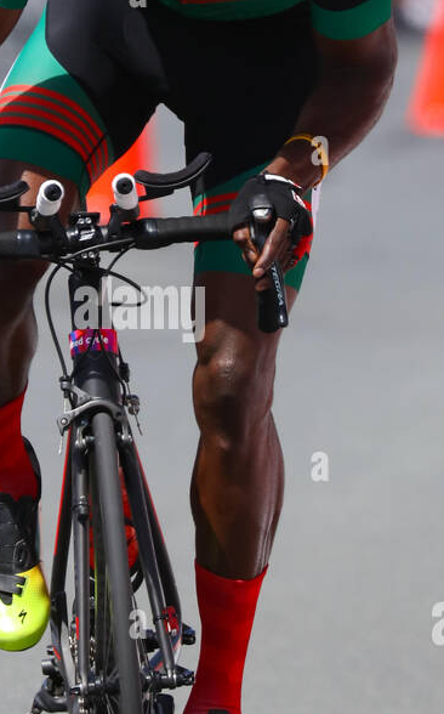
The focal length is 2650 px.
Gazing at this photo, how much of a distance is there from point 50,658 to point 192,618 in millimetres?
2513

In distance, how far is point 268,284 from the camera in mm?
4536

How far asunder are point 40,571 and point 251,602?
0.41m

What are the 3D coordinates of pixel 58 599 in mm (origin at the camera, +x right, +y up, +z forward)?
(-305, -452, 4937)

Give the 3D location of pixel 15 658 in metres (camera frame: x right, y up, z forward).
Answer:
(-0.51, -0.75, 6.54)

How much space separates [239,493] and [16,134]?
2.58 ft

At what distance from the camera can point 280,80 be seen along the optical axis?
4996mm

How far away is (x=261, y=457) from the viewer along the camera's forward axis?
16.3ft

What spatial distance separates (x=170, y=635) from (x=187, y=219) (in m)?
0.76

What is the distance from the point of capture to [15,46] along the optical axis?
1916 centimetres

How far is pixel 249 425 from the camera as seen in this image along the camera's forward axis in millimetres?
4886

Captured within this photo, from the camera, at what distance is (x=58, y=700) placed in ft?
15.9

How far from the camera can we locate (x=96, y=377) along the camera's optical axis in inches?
185

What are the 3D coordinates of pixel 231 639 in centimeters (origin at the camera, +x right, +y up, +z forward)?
(2, -53, 499)

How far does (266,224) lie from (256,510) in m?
0.74

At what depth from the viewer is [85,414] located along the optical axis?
4643 millimetres

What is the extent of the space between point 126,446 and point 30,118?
2.22ft

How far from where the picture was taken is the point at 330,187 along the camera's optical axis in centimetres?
1471
